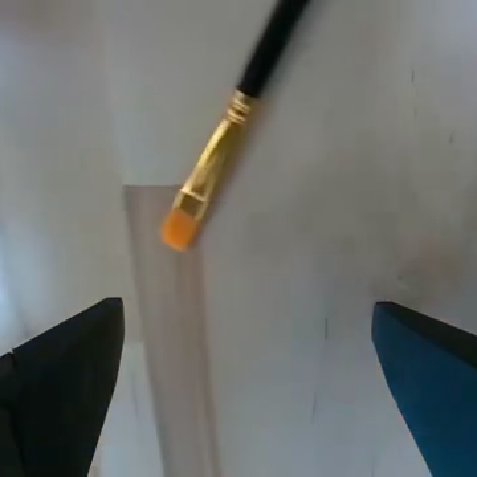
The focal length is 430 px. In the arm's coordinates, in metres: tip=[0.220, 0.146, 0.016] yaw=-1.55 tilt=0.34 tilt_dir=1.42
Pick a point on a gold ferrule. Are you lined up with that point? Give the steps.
Gold ferrule: at (194, 199)
Going straight down, the gripper lands at: (261, 297)
Gap right in the image ≈ -0.017 m
Gap up in the image ≈ 0.028 m
Image right, in the arm's axes = (cos(yaw), sin(yaw)) = (cos(-1.55), sin(-1.55)) = (0.021, -1.000)
Image up, in the arm's axes = (-sin(yaw), cos(yaw)) = (1.000, 0.021)
Move = gap right × image right + gap up × image up = -0.017 × (0.021, -1.000) + 0.028 × (1.000, 0.021) = (0.028, 0.018) m
Target = tip + move = (0.220, 0.146) + (0.028, 0.018) = (0.248, 0.164) m
Distance to move = √(0.028² + 0.018²) = 0.033 m
Lined up (within 0.02 m)? 0.033 ≥ 0.02, so no
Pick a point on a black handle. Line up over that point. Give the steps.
Black handle: at (266, 60)
Going straight down, the gripper lands at: (261, 297)
Gap right in the image ≈ 0.001 m
Gap up in the image ≈ 0.061 m
Image right, in the arm's axes = (cos(yaw), sin(yaw)) = (cos(-1.55), sin(-1.55)) = (0.021, -1.000)
Image up, in the arm's axes = (-sin(yaw), cos(yaw)) = (1.000, 0.021)
Move = gap right × image right + gap up × image up = 0.001 × (0.021, -1.000) + 0.061 × (1.000, 0.021) = (0.061, 0.000) m
Target = tip + move = (0.220, 0.146) + (0.061, 0.000) = (0.281, 0.146) m
Distance to move = √(0.061² + 0.000²) = 0.061 m
Lined up already (within 0.02 m)? 0.061 ≥ 0.02, so no
